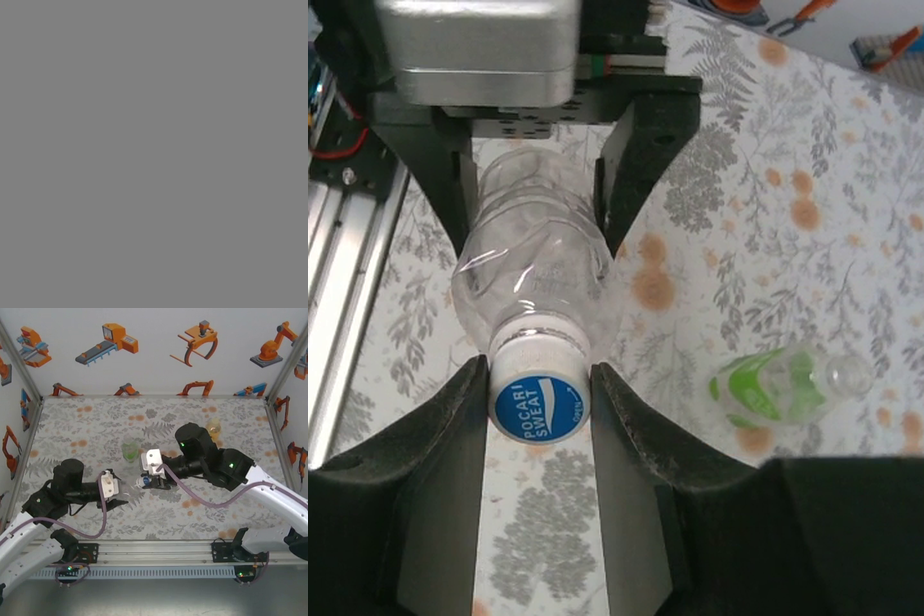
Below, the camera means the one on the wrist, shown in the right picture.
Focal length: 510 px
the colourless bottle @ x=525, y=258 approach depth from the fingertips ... 6.3 centimeters
